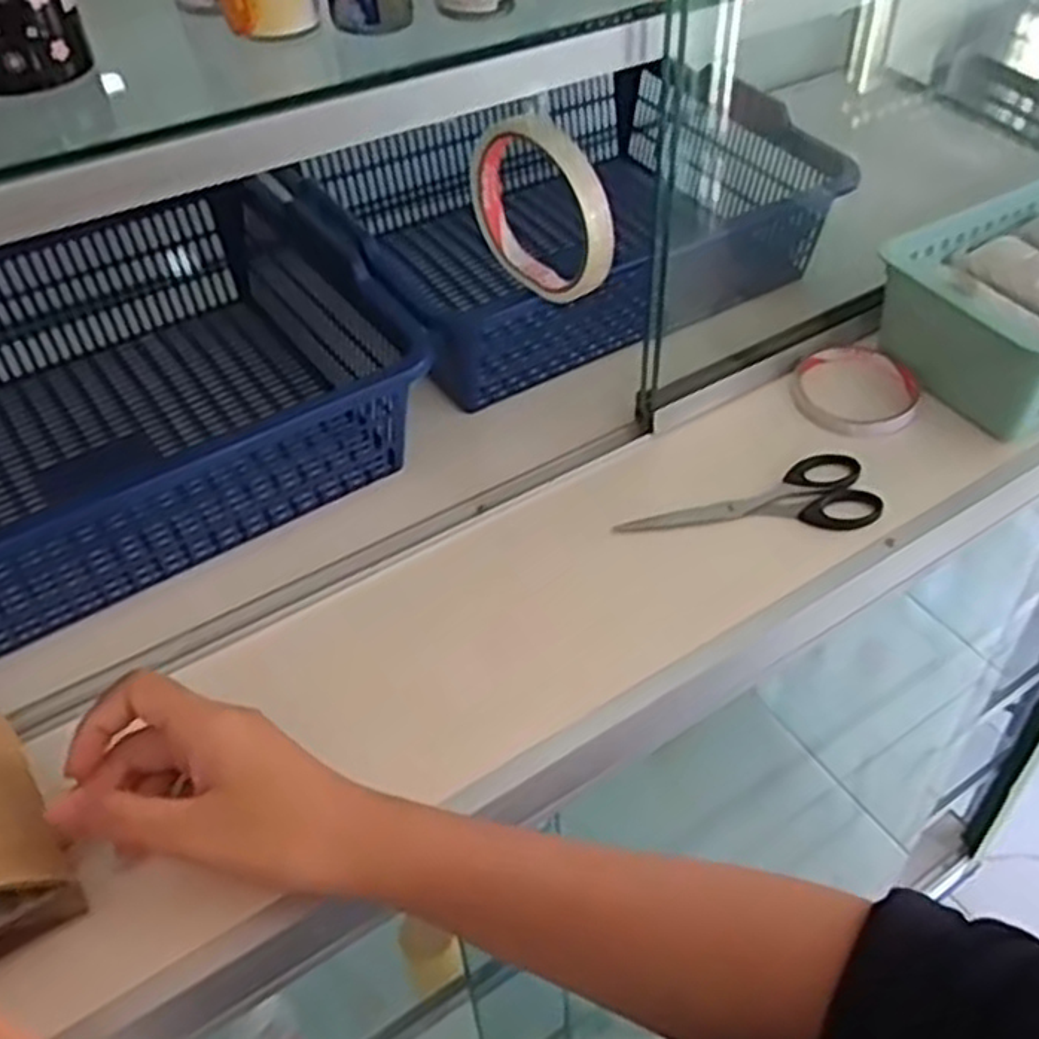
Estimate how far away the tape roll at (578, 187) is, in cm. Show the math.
Edge pixels: (542, 115), (542, 298)
True span ≈ 9.0 cm
Apparent span = 298 - 115 = 183 px
Focal length ≈ 1020 px
Distance from the camera = focal length * true span / apparent span = 1020 * 9.0 / 183 = 50.2 cm
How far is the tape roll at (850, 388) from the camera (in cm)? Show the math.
Edge pixels: (790, 390), (921, 390)
True span ≈ 8.6 cm
Apparent span = 921 - 790 = 131 px
Distance from the camera = focal length * true span / apparent span = 1020 * 8.6 / 131 = 67.0 cm
